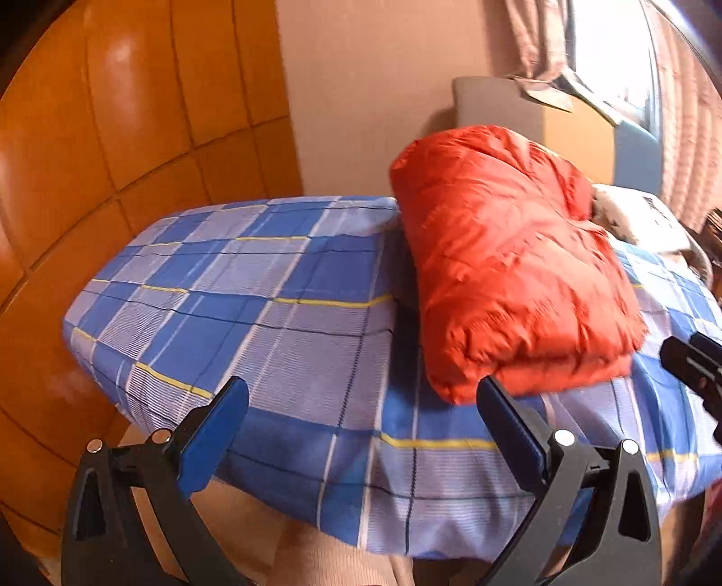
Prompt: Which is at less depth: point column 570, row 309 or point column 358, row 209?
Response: Point column 570, row 309.

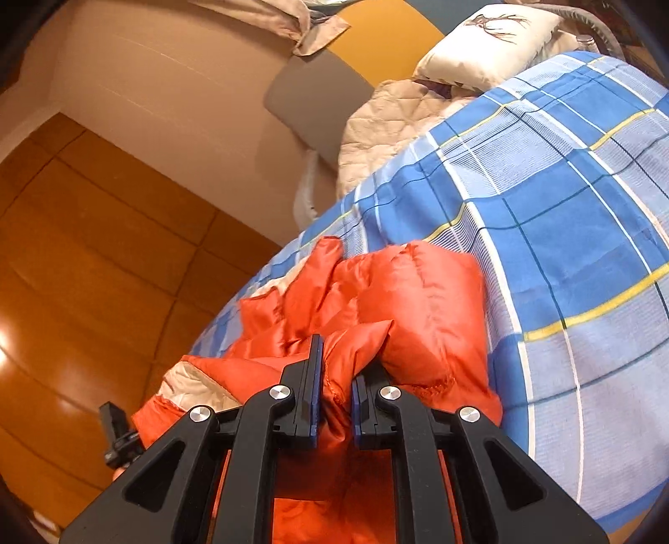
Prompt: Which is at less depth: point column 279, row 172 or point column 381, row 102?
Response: Point column 381, row 102.

